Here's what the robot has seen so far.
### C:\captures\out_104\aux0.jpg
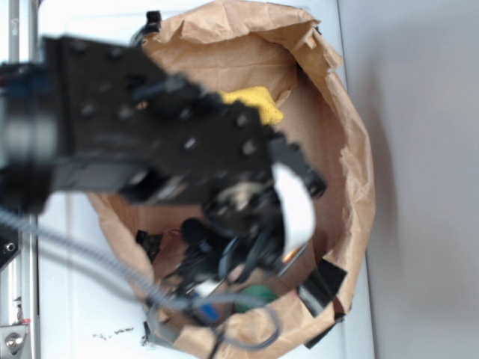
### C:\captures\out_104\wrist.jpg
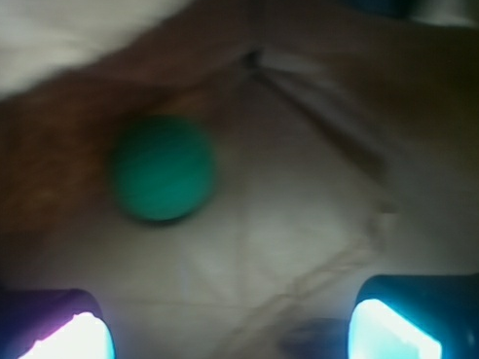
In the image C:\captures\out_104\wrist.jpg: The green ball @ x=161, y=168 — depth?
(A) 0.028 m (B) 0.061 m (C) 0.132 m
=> (C) 0.132 m
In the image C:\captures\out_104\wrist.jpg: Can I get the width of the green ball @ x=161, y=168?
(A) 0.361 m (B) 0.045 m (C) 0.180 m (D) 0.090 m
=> (B) 0.045 m
